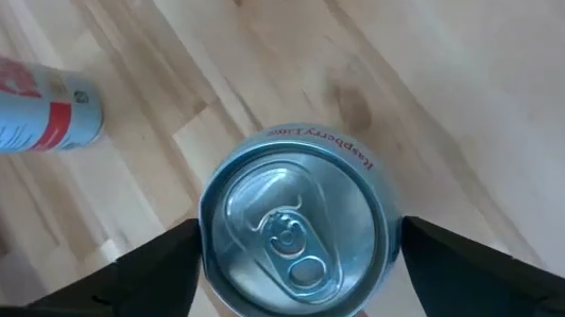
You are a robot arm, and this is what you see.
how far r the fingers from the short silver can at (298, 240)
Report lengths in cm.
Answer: 1.5 cm
